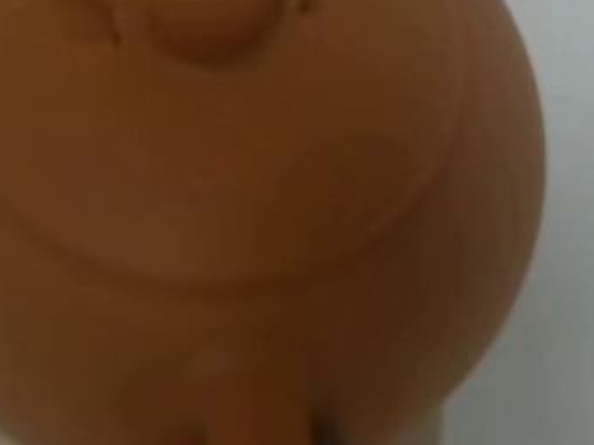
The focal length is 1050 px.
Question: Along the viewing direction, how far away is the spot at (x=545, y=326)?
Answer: Close to 0.258 m.

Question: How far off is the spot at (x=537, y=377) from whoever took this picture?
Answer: 0.256 m, roughly.

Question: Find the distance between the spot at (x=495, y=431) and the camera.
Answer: It's roughly 0.249 m from the lens.

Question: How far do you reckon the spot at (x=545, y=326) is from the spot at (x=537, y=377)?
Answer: About 0.012 m apart.

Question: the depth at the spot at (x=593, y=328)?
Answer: Approximately 0.264 m.

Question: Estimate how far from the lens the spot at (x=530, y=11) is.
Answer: Roughly 0.268 m.

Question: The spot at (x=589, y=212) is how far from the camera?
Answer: 0.268 m or so.

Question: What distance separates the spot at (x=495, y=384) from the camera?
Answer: I'd say 0.251 m.

